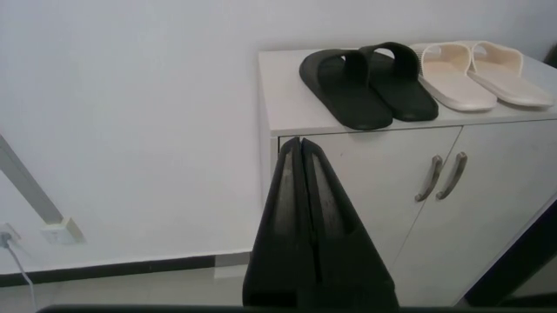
Distance of point column 458, row 119 relative to point column 191, row 232?
A. 62.0 centimeters
B. 143.2 centimeters
C. 94.3 centimeters
D. 217.6 centimeters
Answer: A. 62.0 centimeters
Could you estimate how far point column 224, row 291 is from the camera?
A. 76.1 centimeters
B. 155.9 centimeters
Answer: A. 76.1 centimeters
Report the depth value at point column 191, row 232.
A. 71.2 centimeters
B. 41.5 centimeters
Answer: A. 71.2 centimeters
Which is nearer in depth, point column 162, row 242 or point column 225, row 13?
A. point column 162, row 242
B. point column 225, row 13
Answer: B. point column 225, row 13
Could you estimate how far point column 164, row 296 is from the camera?
A. 34.0 centimeters
B. 74.8 centimeters
C. 7.0 centimeters
D. 15.5 centimeters
Answer: B. 74.8 centimeters
Report the depth value at point column 165, row 33.
A. 42.8 centimeters
B. 63.4 centimeters
Answer: A. 42.8 centimeters
depth of point column 458, row 119
A. 18.4 centimeters
B. 30.2 centimeters
Answer: B. 30.2 centimeters
